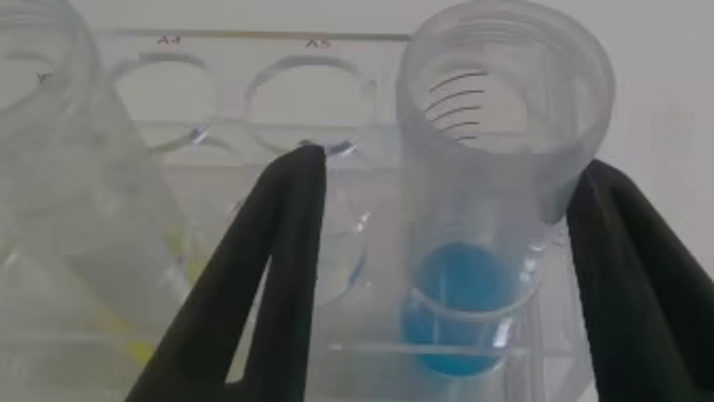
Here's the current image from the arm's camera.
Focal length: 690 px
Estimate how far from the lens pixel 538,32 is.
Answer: The z-distance from the camera to pixel 538,32 is 10.5 cm.
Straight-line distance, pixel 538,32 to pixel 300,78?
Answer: The segment joining pixel 538,32 and pixel 300,78 has a length of 16.3 cm.
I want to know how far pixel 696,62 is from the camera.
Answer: Pixel 696,62 has a depth from the camera of 25.7 cm.
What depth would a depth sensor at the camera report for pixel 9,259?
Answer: From the lens, pixel 9,259 is about 21.1 cm away.
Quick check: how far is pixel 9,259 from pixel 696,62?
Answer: The distance separating pixel 9,259 and pixel 696,62 is roughly 25.1 cm.
